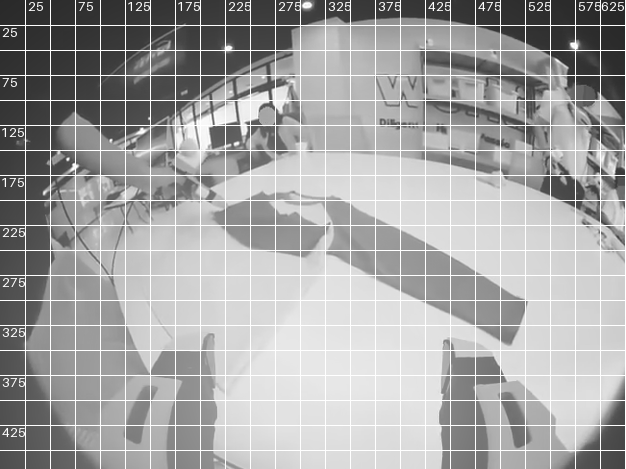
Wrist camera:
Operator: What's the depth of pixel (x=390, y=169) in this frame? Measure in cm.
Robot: Pixel (x=390, y=169) appears at a camera distance of 73.2 cm.
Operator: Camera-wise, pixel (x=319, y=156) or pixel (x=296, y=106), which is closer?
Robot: Of pixel (x=319, y=156) and pixel (x=296, y=106), nearest the camera position is pixel (x=319, y=156).
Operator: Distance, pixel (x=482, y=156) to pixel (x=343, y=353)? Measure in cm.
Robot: A straight line from pixel (x=482, y=156) to pixel (x=343, y=353) would be 229.1 cm long.
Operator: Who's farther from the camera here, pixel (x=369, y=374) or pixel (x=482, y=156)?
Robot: Of pixel (x=369, y=374) and pixel (x=482, y=156), the more distant from the viewpoint is pixel (x=482, y=156).
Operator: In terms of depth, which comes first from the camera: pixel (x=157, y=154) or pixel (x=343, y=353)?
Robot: Looking at pixel (x=157, y=154) and pixel (x=343, y=353), what sits nearer the lens is pixel (x=343, y=353).
